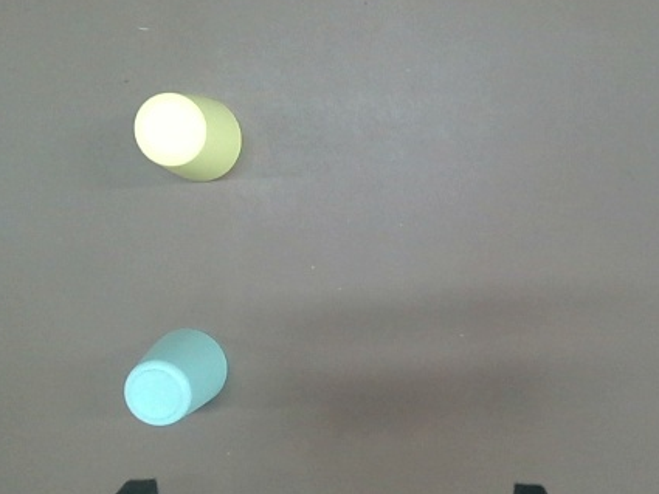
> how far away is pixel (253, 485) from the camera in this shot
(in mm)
591 millimeters.
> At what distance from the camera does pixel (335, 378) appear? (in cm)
57.4 centimeters.
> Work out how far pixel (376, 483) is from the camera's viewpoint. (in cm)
58.0 centimeters.
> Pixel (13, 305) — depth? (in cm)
59.5 centimeters.
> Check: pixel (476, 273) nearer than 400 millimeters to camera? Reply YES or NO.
NO.
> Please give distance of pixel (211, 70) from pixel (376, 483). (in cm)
42.2 centimeters.
